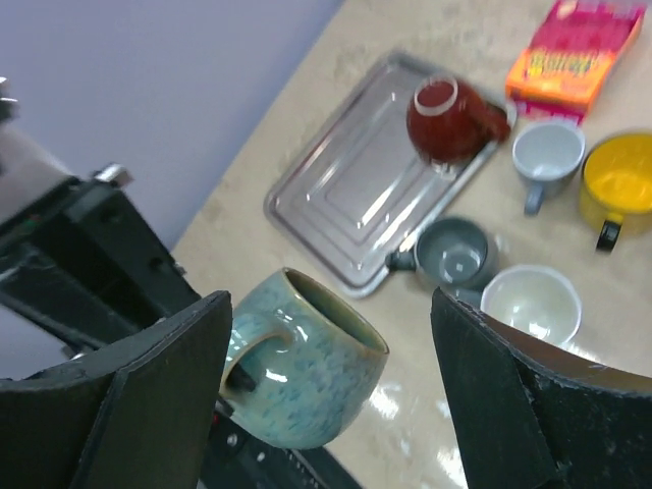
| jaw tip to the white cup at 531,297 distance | 32.3 centimeters |
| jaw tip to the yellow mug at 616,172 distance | 44.5 centimeters |
